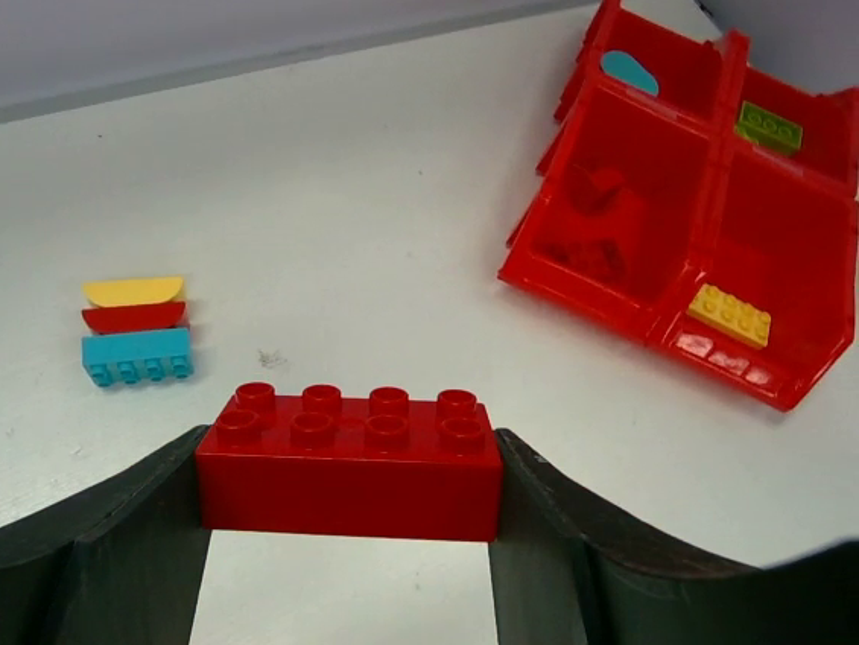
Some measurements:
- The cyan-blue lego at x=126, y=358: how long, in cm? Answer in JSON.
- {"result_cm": 6.2}
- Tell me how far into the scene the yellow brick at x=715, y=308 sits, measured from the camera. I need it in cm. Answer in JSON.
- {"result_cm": 47.6}
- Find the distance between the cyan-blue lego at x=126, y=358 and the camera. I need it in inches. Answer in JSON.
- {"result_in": 14.3}
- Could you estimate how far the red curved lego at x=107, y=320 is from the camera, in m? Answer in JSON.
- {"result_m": 0.369}
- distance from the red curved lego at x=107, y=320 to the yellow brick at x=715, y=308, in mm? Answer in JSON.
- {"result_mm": 457}
